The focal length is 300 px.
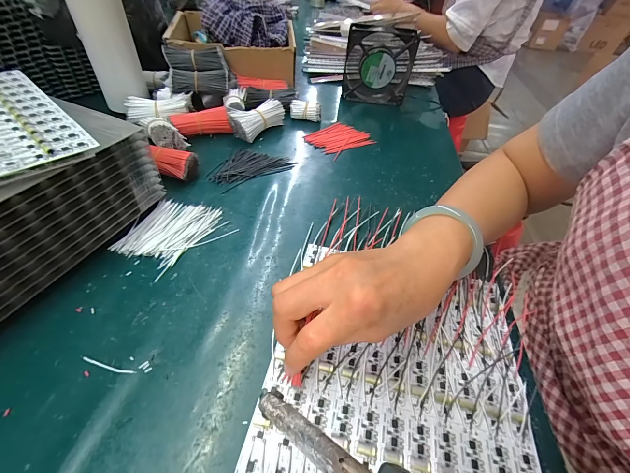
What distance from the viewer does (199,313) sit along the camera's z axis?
0.862 feet

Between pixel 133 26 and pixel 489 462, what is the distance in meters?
0.706

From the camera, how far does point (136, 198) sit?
1.037 ft

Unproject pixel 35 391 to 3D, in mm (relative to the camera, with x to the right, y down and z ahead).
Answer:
(-193, 107, 209)

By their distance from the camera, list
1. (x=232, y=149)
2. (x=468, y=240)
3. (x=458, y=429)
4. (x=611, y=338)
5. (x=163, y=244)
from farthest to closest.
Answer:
(x=232, y=149) → (x=163, y=244) → (x=468, y=240) → (x=458, y=429) → (x=611, y=338)

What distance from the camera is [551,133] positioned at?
0.911 ft

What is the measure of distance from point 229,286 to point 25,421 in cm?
15.7

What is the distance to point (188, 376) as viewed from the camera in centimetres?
22.6

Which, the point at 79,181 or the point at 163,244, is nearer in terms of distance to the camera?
the point at 79,181

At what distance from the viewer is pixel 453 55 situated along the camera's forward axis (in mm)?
1002

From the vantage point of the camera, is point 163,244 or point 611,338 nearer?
point 611,338

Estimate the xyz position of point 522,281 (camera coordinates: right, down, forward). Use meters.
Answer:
(0.248, 0.053, 0.362)

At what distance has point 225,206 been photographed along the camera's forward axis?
14.13 inches

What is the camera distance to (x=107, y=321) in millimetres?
250

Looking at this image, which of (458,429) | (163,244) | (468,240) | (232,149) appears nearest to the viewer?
(458,429)

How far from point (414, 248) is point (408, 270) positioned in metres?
0.026

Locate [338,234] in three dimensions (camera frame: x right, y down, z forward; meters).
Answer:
(0.027, -0.002, 0.341)

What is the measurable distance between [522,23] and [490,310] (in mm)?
1091

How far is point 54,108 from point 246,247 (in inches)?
8.56

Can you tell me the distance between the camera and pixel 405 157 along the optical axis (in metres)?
0.465

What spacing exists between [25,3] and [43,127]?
1.055 ft

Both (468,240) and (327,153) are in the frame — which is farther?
(327,153)

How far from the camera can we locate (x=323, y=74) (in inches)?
25.32
